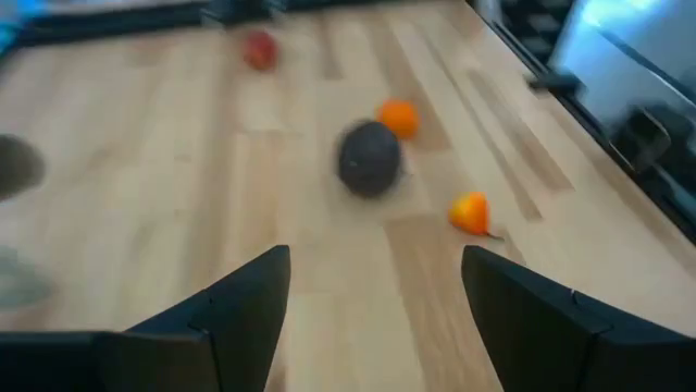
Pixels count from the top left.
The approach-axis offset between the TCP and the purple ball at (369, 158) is 185 millimeters.
